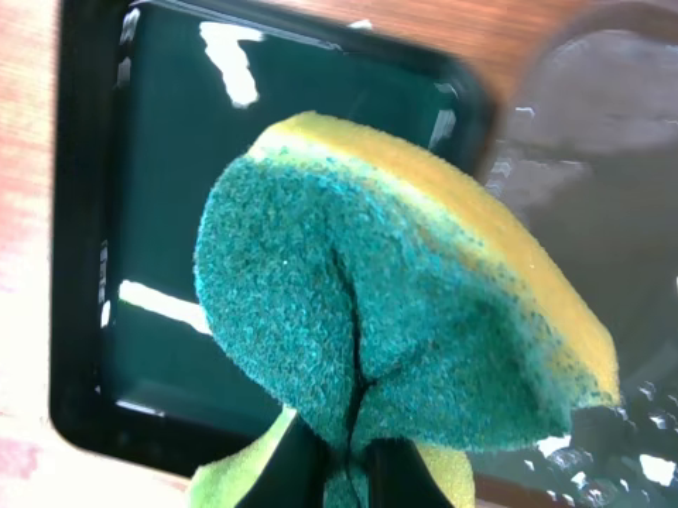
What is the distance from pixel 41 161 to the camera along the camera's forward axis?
10.34 inches

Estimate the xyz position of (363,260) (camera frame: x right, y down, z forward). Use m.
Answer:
(0.004, 0.001, 0.072)

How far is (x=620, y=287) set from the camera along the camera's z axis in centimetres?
25.0

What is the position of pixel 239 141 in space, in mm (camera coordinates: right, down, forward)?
(-53, -60, 245)

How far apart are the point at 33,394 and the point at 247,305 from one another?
1.084 feet

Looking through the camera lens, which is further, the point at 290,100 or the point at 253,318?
the point at 290,100

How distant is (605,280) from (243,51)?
0.746 feet

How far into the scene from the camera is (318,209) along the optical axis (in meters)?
0.072

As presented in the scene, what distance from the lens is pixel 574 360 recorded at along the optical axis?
6.7 centimetres

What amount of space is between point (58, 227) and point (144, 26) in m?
0.112

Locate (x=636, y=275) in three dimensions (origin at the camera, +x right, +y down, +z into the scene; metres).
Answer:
(0.163, 0.012, 0.247)

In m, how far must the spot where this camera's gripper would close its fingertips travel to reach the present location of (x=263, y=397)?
0.221

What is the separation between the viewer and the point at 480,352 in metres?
0.069

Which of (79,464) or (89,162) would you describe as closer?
(89,162)

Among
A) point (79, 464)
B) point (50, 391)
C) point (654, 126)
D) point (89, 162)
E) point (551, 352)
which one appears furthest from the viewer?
point (79, 464)

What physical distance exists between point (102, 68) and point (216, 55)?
2.20 inches

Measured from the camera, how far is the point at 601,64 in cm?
21.3

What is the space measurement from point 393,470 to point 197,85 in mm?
225

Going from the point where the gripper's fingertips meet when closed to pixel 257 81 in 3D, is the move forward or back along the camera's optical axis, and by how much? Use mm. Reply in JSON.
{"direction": "forward", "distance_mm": 138}

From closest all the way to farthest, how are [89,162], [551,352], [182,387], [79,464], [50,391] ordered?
[551,352] → [89,162] → [50,391] → [182,387] → [79,464]

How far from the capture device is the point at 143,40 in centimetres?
23.2

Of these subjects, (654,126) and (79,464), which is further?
(79,464)

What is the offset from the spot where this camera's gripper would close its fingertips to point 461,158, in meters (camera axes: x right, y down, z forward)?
(0.062, -0.083, 0.140)

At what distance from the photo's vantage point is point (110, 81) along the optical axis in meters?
0.234

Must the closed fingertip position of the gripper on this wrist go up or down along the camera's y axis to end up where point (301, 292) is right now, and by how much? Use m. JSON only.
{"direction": "up", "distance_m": 0.028}

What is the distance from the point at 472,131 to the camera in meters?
0.230

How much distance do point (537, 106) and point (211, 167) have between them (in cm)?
17.2
